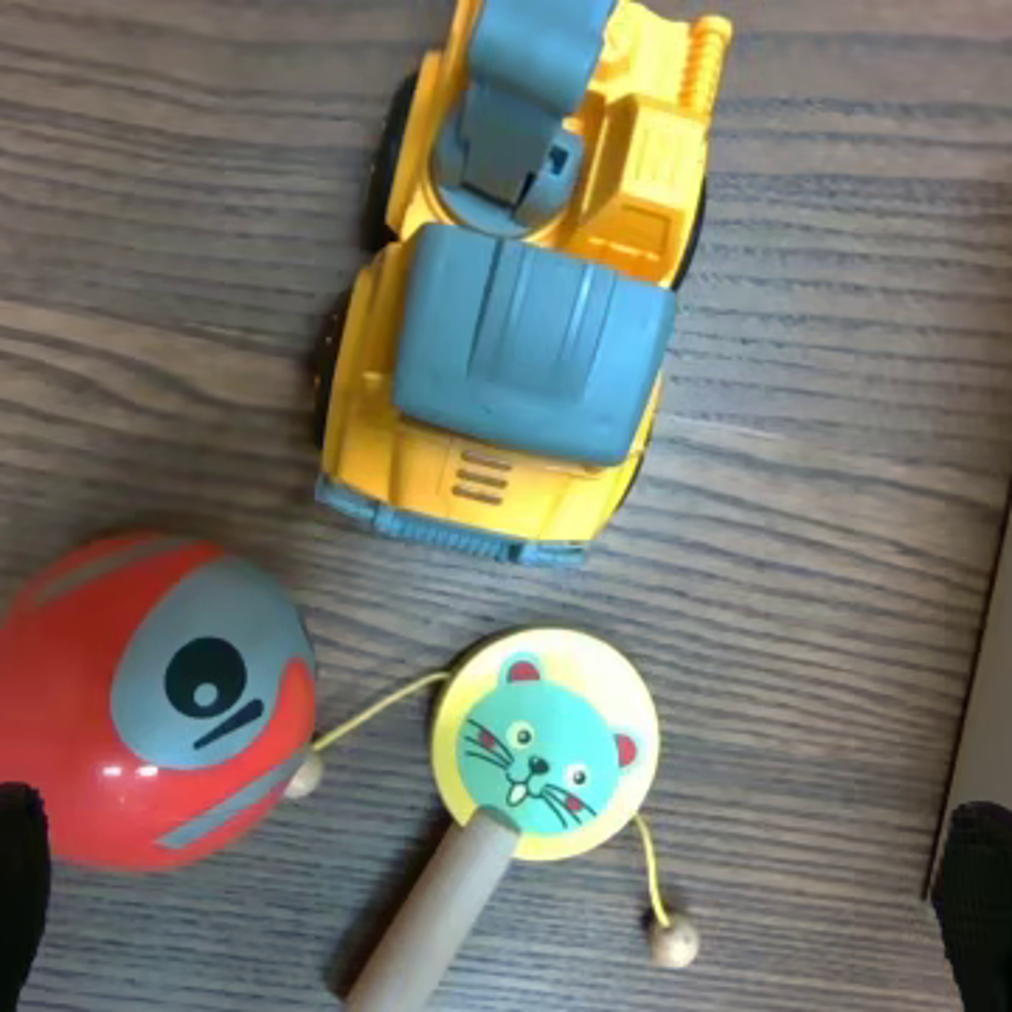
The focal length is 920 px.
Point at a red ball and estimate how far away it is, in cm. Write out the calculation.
Position in the image: (141, 684)
Opposite edges: (30, 581), (263, 814)
Size in the image = sqrt((263 - 30)^2 + (814 - 581)^2) = 330 px
Actual size: about 5.5 cm
Distance from the camera = focal length * actual size / size in the image = 920 * 5.5 / 330 = 15.3 cm
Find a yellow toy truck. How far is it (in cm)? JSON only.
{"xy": [498, 333], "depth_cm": 13.4}
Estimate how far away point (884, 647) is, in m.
0.219
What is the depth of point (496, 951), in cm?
20.9
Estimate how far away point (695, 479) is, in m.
0.211
